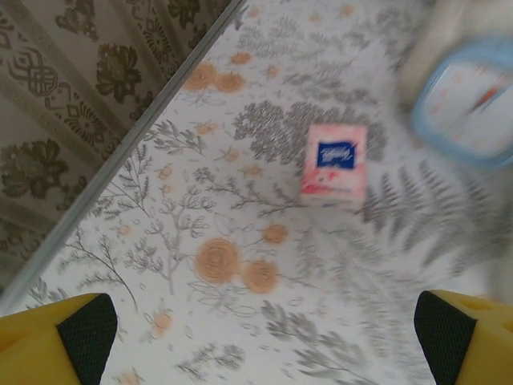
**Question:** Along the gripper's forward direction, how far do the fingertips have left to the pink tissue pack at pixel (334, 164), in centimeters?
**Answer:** 18.1 cm

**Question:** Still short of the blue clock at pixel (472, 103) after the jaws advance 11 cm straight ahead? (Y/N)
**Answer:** Y

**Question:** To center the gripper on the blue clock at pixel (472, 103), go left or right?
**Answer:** Right

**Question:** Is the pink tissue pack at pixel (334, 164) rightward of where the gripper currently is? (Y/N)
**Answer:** Y

